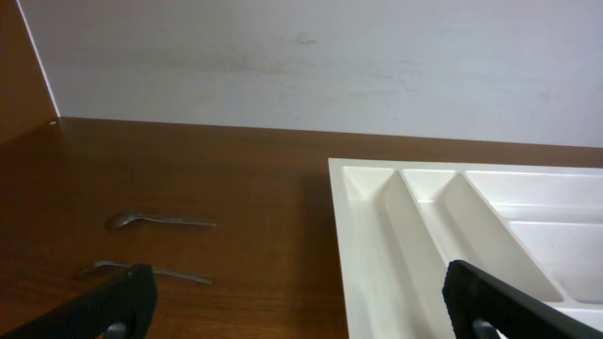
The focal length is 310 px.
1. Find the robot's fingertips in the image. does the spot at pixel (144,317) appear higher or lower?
Lower
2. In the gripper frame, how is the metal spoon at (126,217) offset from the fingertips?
21.6 centimeters to the left, 14.3 centimeters down, 23.8 centimeters forward
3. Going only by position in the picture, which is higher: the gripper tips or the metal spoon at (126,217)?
The metal spoon at (126,217)
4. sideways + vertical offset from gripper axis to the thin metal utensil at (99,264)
20.8 centimeters to the left, 15.0 centimeters down
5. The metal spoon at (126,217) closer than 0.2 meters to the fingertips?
No
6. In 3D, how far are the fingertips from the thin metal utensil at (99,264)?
30.4 centimeters
